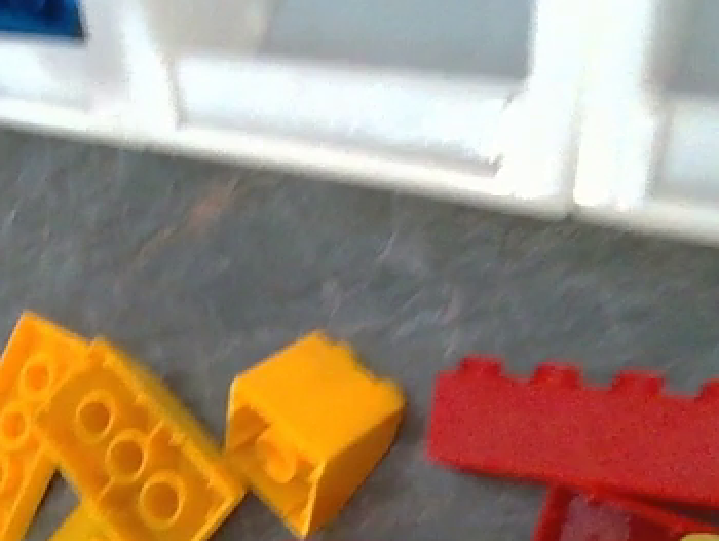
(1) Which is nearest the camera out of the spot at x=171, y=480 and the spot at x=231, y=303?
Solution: The spot at x=171, y=480
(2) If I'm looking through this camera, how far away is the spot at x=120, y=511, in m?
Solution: Around 0.205 metres
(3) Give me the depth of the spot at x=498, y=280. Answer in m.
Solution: Around 0.212 metres
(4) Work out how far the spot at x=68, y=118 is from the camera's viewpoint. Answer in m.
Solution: Around 0.235 metres
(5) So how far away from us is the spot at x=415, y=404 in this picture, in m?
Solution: Around 0.209 metres
